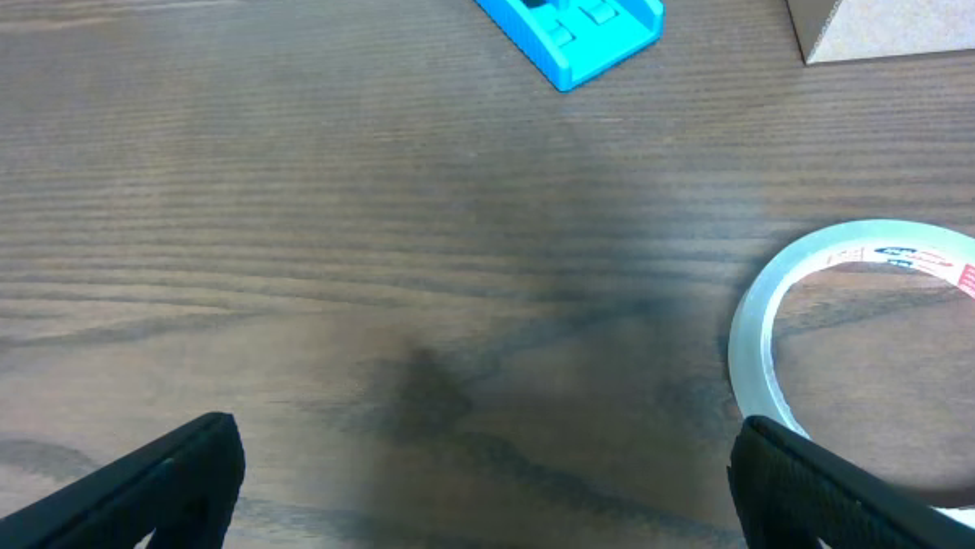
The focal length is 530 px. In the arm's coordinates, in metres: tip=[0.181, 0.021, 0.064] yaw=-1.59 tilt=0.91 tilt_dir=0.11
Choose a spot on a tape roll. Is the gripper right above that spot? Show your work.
Tape roll: at (930, 249)
Going straight down, the gripper lands at: (516, 470)
Offset right in the image ≈ 0.131 m
Offset up in the image ≈ 0.064 m
Image right, in the arm's axes = (cos(yaw), sin(yaw)) = (cos(-1.59), sin(-1.59)) = (-0.019, -1.000)
Image up, in the arm's axes = (-sin(yaw), cos(yaw)) = (1.000, -0.019)
Move = offset right × image right + offset up × image up = 0.131 × (-0.019, -1.000) + 0.064 × (1.000, -0.019) = (0.062, -0.132) m
Target = tip + move = (0.181, 0.021) + (0.062, -0.132) = (0.243, -0.111) m
Distance to move = √(0.062² + (-0.132)²) = 0.146 m
Lined up (within 0.02 m)? 0.146 ≥ 0.02, so no
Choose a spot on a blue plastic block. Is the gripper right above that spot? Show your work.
Blue plastic block: at (580, 12)
Going straight down, the gripper lands at: (516, 470)
Offset right in the image ≈ 0.032 m
Offset up in the image ≈ 0.184 m
Image right, in the arm's axes = (cos(yaw), sin(yaw)) = (cos(-1.59), sin(-1.59)) = (-0.019, -1.000)
Image up, in the arm's axes = (-sin(yaw), cos(yaw)) = (1.000, -0.019)
Move = offset right × image right + offset up × image up = 0.032 × (-0.019, -1.000) + 0.184 × (1.000, -0.019) = (0.183, -0.035) m
Target = tip + move = (0.181, 0.021) + (0.183, -0.035) = (0.364, -0.014) m
Distance to move = √(0.183² + (-0.035)²) = 0.186 m
Lined up (within 0.02 m)? 0.186 ≥ 0.02, so no
